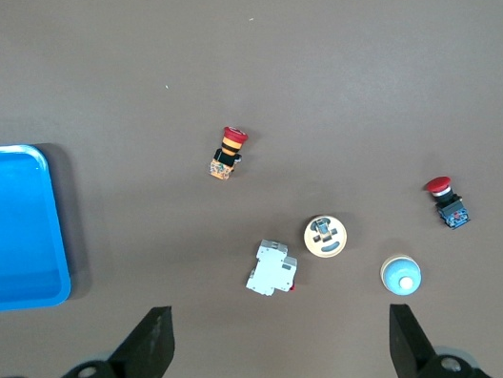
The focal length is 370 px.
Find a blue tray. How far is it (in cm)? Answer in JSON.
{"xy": [32, 266], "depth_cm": 61.2}
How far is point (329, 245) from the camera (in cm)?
58.1
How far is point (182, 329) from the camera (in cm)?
63.3
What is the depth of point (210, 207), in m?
0.601
